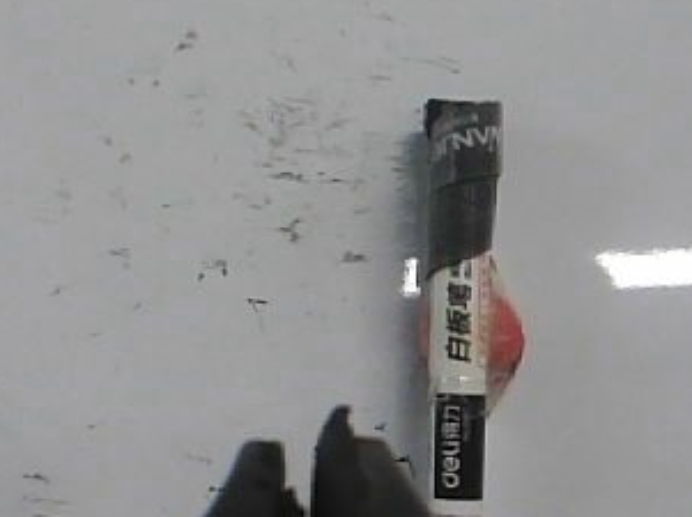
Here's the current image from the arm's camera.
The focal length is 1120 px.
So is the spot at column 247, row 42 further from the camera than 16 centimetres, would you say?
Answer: Yes
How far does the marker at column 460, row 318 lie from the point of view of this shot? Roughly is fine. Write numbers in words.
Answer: Thirty centimetres
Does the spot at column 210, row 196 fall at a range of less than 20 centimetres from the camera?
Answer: No
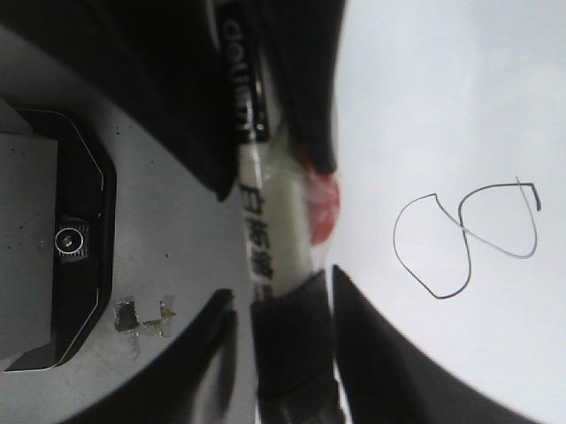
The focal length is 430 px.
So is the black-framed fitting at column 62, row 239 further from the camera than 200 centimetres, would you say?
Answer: No
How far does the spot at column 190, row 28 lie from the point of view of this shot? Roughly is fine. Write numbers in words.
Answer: Eight centimetres
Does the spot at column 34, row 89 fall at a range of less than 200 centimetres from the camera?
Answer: Yes
